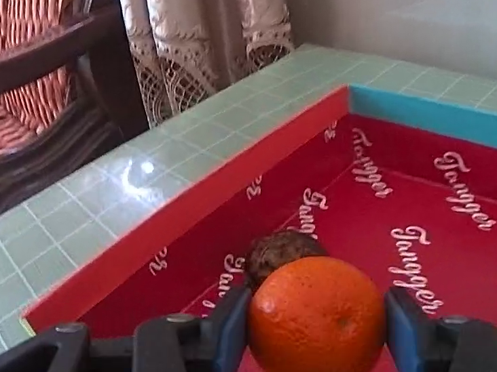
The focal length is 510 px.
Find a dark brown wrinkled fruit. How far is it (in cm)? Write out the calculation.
Location: (267, 248)
Endpoints: (245, 270), (310, 237)
Size in pixels = √((310 - 245)² + (270 - 237)²) = 73 px
Actual size ≈ 3.7 cm
Depth = focal length · actual size / size in pixels = 510 · 3.7 / 73 = 25.8 cm
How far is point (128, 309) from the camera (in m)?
0.222
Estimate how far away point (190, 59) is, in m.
0.586
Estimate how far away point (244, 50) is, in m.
0.629
